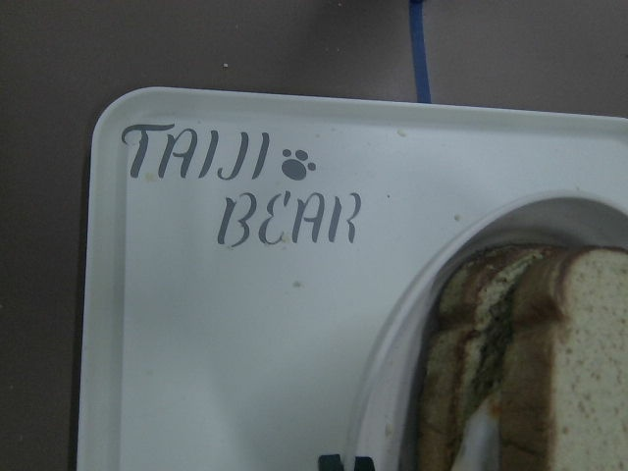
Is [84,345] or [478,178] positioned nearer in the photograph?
[84,345]

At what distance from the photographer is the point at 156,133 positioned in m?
0.251

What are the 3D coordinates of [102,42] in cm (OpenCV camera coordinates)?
(-12.0, -11.1, 25.9)

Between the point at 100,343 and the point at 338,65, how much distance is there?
212 millimetres

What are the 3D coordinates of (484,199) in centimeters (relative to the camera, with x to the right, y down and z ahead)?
(10.8, -2.5, 29.1)

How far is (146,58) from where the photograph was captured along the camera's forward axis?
0.860 ft

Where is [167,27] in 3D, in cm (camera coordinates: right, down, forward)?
(-8.7, -12.5, 27.1)

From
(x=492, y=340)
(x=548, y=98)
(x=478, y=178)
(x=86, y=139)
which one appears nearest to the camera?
(x=492, y=340)

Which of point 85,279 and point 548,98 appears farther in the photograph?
point 548,98

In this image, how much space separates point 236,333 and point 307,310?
39 millimetres

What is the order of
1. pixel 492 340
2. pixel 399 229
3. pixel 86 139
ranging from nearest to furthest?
pixel 492 340, pixel 86 139, pixel 399 229

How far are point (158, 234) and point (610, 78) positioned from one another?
34.9cm

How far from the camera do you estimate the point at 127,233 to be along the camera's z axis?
0.764 ft

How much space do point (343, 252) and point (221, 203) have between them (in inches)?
2.89

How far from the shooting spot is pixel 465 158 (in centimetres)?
29.5

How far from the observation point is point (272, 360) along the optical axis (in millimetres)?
234

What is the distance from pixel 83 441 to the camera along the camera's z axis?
0.205 meters

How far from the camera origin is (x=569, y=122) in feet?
1.043

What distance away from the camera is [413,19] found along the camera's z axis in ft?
1.040

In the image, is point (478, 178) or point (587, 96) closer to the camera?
point (478, 178)

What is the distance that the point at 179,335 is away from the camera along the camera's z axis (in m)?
0.226

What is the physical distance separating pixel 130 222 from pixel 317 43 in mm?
162

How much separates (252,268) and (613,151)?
0.901 ft
